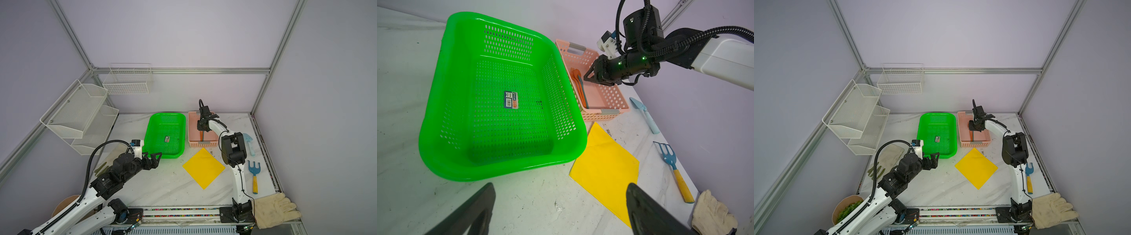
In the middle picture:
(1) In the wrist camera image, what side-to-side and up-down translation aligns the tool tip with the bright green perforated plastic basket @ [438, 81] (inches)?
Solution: left: 7.6, up: 1.6
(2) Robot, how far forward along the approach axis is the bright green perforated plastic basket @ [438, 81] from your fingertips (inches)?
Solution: 5.9
